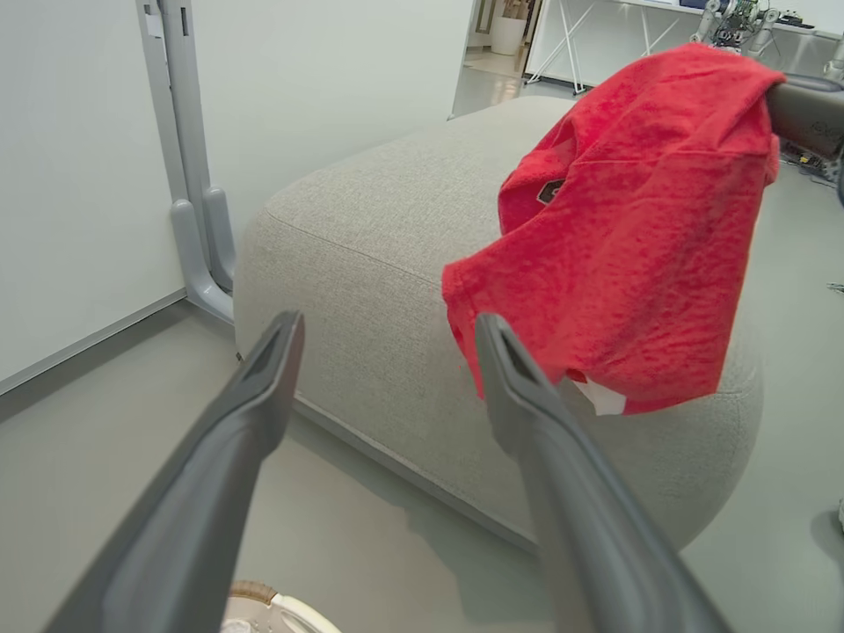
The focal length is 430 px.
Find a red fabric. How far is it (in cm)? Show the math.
Pixel: (608, 275)
Endpoints: (568, 375), (657, 55)
Apparent size = √((657 − 568)² + (375 − 55)²) = 332 px
Physical size ≈ 16.3 cm
Depth = focal length × physical size ÷ apparent size = 430 × 16.3 ÷ 332 = 21.1 cm
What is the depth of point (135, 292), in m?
0.681
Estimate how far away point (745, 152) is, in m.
0.170
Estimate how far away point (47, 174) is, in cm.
51.2
